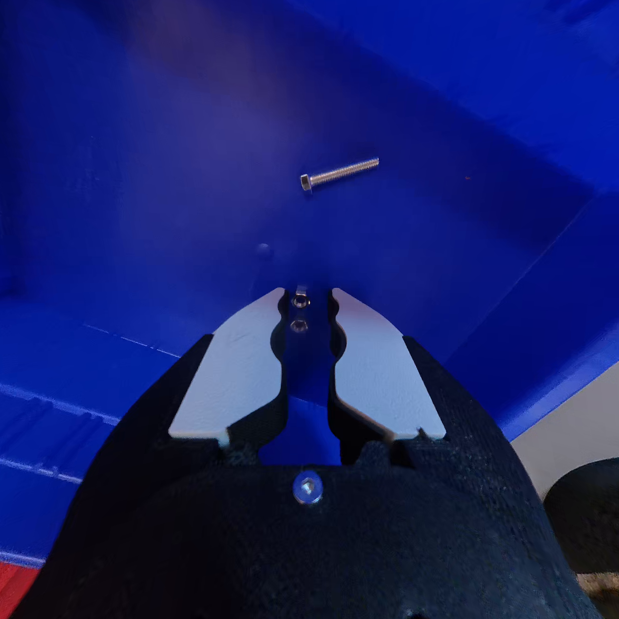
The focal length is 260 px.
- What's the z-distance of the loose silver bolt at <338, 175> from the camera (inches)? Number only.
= 4.5
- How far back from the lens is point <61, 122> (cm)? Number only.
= 11.3
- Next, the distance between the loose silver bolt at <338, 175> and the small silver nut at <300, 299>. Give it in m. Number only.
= 0.065
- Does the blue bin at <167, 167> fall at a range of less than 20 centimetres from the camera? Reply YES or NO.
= YES
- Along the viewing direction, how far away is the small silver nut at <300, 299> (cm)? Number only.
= 14.7
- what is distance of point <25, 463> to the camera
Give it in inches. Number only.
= 4.2
